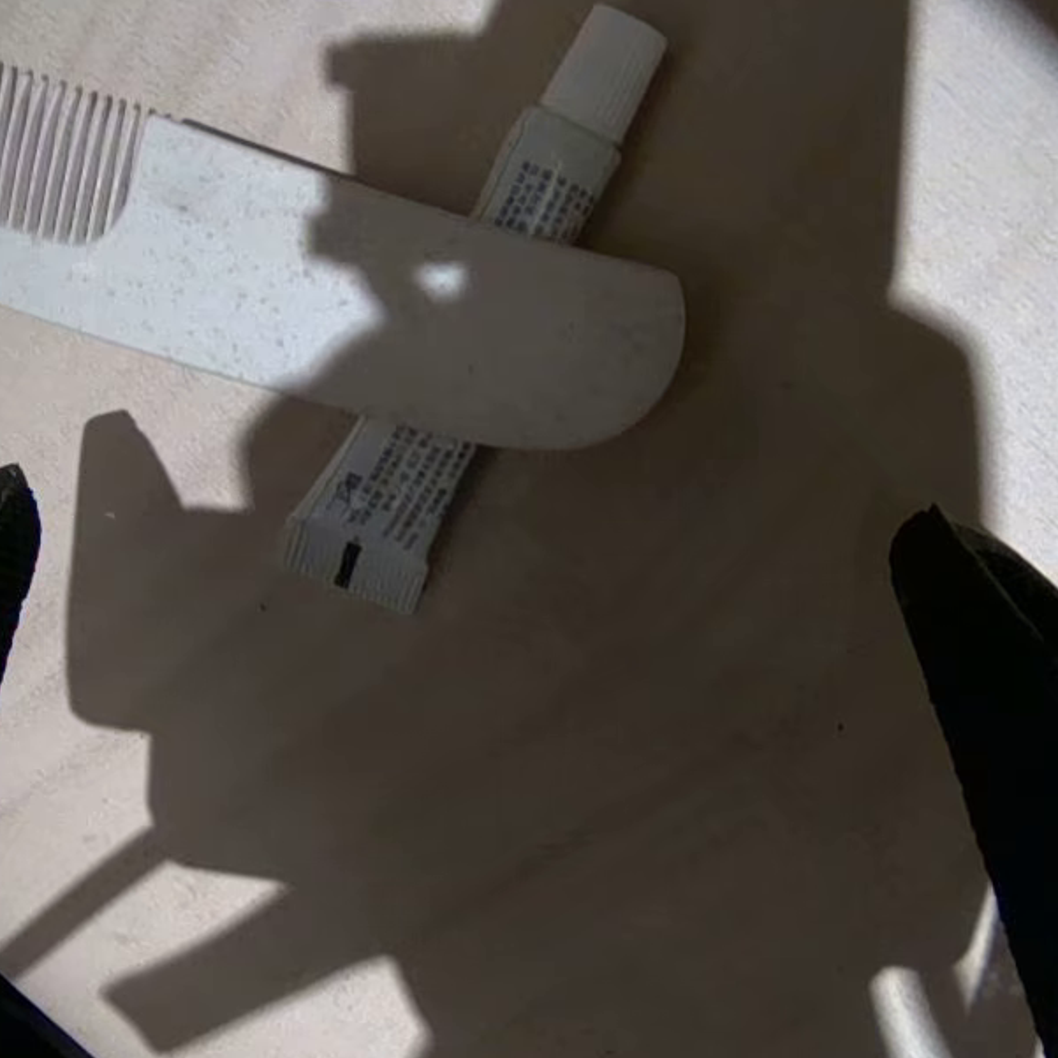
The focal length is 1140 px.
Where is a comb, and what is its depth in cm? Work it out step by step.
Pixel: (88, 224)
Endpoints: (22, 310), (93, 91)
Size in pixels = sqrt((93 - 22)^2 + (310 - 91)^2) = 230 px
True size ≈ 2.7 cm
Depth = focal length * true size / size in pixels = 1140 * 2.7 / 230 = 13.4 cm
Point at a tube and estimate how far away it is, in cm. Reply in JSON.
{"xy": [402, 484], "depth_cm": 13.6}
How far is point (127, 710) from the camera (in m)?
0.154
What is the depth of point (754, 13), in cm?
11.6
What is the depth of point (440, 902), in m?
0.150
